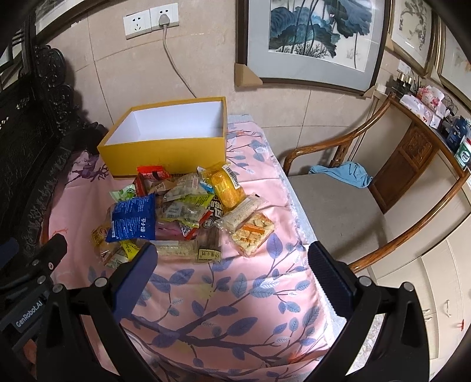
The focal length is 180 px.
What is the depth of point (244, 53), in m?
0.426
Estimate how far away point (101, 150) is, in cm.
34.5
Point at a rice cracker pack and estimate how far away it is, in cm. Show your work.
Position in the image: (253, 232)
Edge pixels: (242, 223), (262, 244)
Size in pixels = √((262 − 242)² + (244 − 223)²) = 29 px
Actual size ≈ 5.2 cm
Distance = focal length × actual size / size in pixels = 180 × 5.2 / 29 = 32.3 cm
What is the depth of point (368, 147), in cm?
81.9
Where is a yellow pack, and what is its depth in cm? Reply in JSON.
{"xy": [225, 185], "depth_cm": 34.7}
